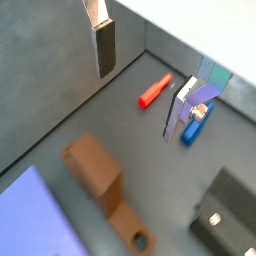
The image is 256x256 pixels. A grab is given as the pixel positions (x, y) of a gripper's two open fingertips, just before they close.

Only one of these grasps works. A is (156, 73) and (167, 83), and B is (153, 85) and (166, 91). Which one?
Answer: B

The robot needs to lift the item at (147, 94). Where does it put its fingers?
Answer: [[146, 86], [163, 102]]

